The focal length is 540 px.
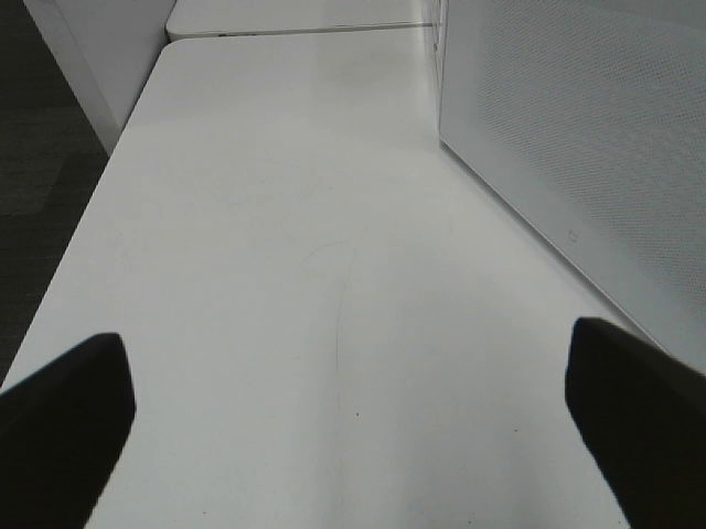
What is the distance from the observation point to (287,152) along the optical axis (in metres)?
0.566

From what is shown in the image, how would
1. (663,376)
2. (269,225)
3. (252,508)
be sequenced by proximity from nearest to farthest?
1. (663,376)
2. (252,508)
3. (269,225)

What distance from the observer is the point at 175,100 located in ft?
2.101

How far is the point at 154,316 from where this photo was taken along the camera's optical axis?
442 millimetres

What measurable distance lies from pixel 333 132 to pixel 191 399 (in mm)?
312

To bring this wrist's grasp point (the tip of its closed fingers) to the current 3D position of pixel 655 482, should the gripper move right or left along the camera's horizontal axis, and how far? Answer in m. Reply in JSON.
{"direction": "right", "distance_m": 0.051}

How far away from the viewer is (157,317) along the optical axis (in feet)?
1.448

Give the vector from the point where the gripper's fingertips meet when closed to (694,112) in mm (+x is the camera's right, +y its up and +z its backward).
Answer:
(181, 99, -170)

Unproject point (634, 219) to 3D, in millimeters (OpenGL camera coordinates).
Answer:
(185, 13, -358)

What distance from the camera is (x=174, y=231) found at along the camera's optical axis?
19.78 inches

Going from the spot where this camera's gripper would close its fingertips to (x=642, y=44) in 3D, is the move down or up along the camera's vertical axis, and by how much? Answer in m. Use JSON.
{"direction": "up", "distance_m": 0.139}

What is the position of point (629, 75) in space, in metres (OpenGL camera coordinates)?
(0.161, 0.096, -0.319)

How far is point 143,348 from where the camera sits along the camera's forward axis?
0.423 metres

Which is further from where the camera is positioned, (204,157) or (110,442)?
(204,157)

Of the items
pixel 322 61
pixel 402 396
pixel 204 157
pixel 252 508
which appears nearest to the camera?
pixel 252 508

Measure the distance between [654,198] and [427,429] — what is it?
20.5 cm

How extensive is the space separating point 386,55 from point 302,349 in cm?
41.1

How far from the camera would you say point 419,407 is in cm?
37.7

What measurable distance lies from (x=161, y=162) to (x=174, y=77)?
0.526 ft

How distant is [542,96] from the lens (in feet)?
1.283

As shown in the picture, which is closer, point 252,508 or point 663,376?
point 663,376

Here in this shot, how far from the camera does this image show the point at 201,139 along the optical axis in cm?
59.0

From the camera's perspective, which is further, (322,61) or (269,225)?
(322,61)

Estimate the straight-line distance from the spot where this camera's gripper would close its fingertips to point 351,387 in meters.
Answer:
0.279

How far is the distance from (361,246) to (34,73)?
1.999 metres

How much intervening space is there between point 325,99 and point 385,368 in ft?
1.127

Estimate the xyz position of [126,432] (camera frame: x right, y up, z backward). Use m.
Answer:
(-0.049, -0.042, -0.119)
